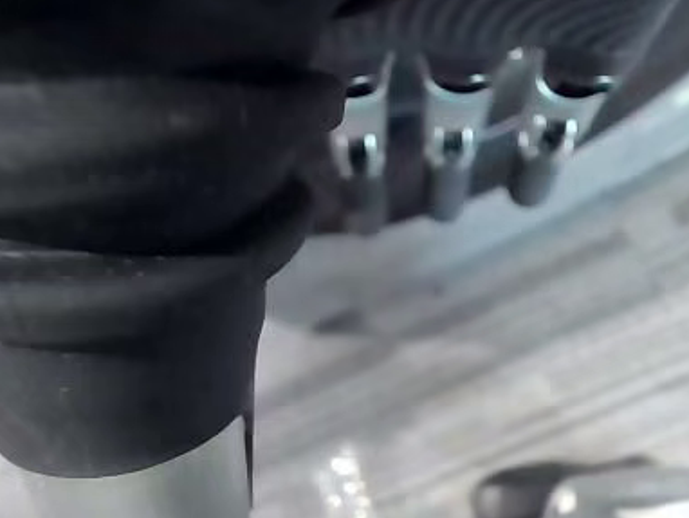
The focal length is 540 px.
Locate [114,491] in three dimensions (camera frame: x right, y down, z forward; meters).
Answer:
(-0.028, 0.029, 0.070)

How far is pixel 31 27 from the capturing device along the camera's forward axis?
0.043 metres

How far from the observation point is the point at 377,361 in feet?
2.015

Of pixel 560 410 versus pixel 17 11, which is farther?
pixel 560 410

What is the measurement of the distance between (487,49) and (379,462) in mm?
571

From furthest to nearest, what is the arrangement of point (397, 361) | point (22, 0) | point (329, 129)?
point (397, 361) → point (329, 129) → point (22, 0)

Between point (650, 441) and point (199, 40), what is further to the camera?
point (650, 441)

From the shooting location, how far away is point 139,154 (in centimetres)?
5.0

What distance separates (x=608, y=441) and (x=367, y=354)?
0.272 meters

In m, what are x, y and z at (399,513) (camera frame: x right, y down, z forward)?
(0.058, 0.272, 0.569)

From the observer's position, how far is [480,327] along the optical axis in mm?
582

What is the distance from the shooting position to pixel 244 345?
2.77 inches

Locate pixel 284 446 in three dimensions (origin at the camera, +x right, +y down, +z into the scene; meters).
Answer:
(-0.069, 0.216, 0.632)

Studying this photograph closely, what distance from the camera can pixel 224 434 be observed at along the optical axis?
7.4 centimetres

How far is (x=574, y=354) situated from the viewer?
54.2 centimetres

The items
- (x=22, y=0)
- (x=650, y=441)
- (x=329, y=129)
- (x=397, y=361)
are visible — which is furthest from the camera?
(x=397, y=361)

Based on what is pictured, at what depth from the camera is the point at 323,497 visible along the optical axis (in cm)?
60.3

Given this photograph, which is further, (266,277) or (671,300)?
(671,300)

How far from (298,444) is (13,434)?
593 mm

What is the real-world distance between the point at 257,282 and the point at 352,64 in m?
0.029

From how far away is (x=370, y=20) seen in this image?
6.4 centimetres

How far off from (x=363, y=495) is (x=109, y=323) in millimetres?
589

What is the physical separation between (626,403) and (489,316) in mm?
164
